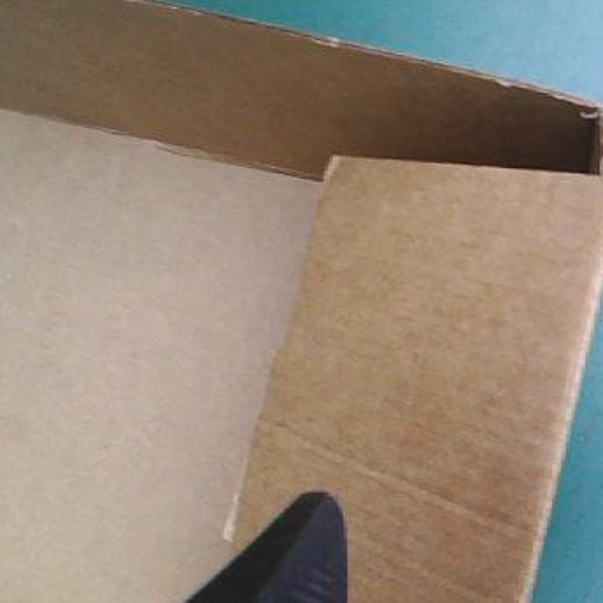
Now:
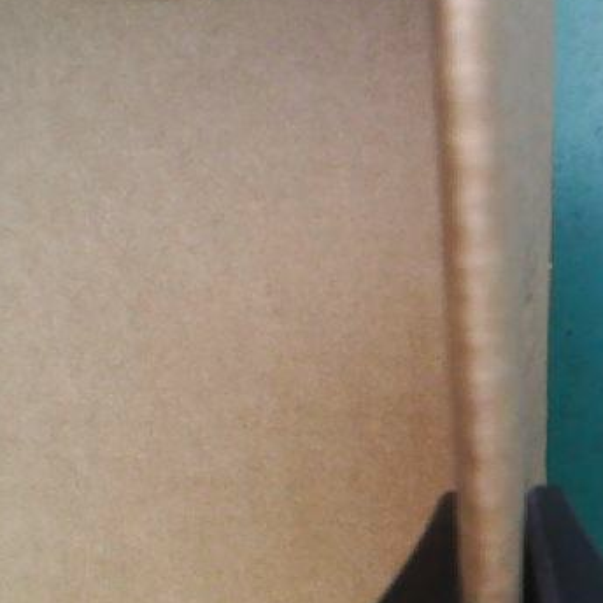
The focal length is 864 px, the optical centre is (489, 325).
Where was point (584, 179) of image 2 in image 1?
hidden
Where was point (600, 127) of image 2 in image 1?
out of view
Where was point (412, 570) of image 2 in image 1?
on the gripper
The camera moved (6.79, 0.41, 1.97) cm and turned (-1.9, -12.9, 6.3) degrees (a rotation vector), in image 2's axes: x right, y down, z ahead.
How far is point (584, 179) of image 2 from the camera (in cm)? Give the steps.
Match in image 1: hidden, so can't triangulate
Depth: about 26.8 cm
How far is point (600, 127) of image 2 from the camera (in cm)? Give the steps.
Match in image 1: out of view, so can't triangulate
Depth: about 26.6 cm
